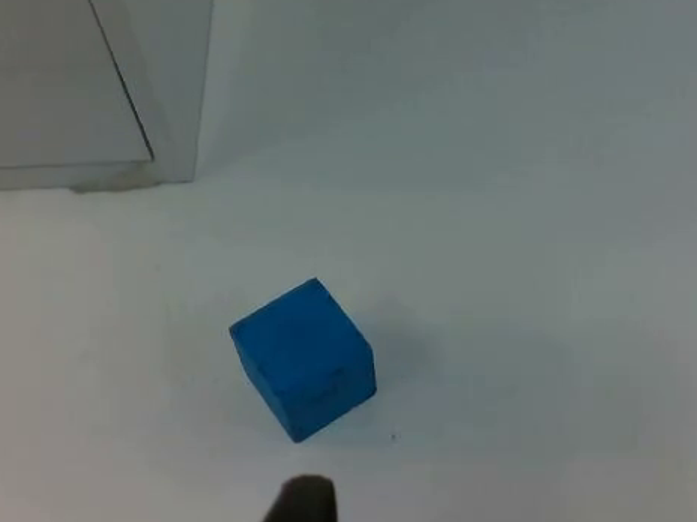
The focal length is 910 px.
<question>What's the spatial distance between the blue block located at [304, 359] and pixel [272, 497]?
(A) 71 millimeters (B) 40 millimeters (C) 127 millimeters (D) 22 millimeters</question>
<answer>A</answer>
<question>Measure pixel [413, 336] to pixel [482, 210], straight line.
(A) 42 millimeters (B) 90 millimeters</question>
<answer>B</answer>
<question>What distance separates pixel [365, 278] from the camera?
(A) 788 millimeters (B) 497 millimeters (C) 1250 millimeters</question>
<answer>B</answer>
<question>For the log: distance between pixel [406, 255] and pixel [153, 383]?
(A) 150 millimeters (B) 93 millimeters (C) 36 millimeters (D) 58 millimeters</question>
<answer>A</answer>
